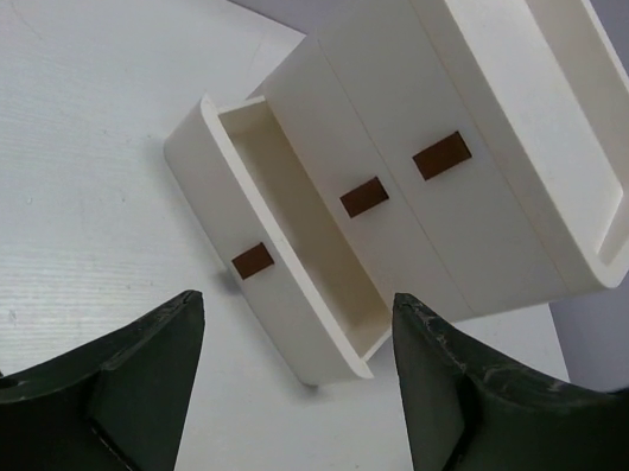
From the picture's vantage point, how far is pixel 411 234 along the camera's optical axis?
37.1 centimetres

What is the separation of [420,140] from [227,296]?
209 millimetres

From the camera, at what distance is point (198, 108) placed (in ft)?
1.193

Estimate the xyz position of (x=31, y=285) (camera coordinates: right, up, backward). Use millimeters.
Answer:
(-195, -34, -317)

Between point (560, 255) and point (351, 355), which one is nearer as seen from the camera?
point (560, 255)

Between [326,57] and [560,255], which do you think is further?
[326,57]

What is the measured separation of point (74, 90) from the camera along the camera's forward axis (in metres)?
0.382

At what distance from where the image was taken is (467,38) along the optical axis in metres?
0.289

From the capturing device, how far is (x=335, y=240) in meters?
0.488

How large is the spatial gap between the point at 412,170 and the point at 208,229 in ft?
0.605

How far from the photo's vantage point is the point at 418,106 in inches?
12.72

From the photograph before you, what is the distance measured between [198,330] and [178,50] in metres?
0.396

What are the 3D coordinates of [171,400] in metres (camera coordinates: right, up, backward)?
(-0.036, -0.041, -0.115)

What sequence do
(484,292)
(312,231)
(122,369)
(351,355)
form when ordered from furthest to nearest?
1. (312,231)
2. (351,355)
3. (484,292)
4. (122,369)

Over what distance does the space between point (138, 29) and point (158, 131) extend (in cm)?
10.6

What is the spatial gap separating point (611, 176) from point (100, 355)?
462 millimetres

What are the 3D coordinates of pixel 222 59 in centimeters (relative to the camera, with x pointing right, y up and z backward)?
(-9.7, 18.5, -49.6)

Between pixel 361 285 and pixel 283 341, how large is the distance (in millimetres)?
117

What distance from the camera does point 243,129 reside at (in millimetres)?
444

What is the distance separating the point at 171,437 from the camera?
0.116 m

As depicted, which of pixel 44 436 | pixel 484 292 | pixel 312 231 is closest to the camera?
pixel 44 436

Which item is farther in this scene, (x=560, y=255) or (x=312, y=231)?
(x=312, y=231)

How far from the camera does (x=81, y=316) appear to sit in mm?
330
